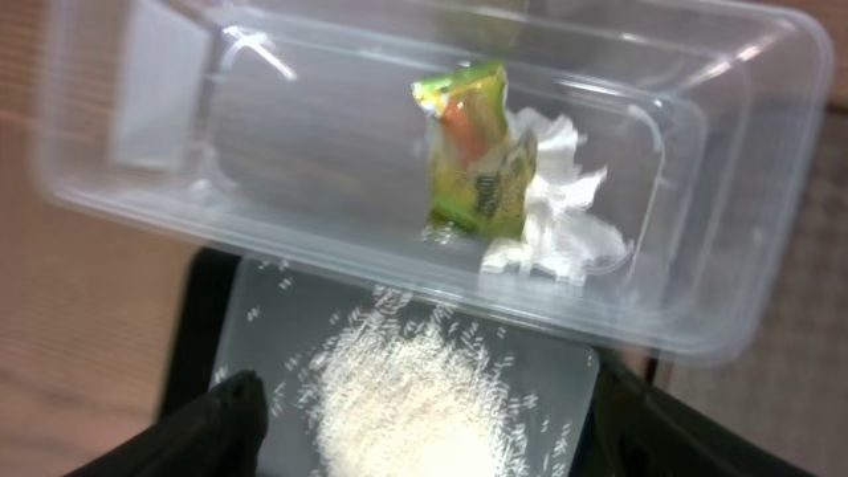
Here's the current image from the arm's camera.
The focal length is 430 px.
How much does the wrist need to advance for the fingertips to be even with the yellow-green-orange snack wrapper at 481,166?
16.2 centimetres
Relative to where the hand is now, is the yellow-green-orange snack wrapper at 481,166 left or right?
right
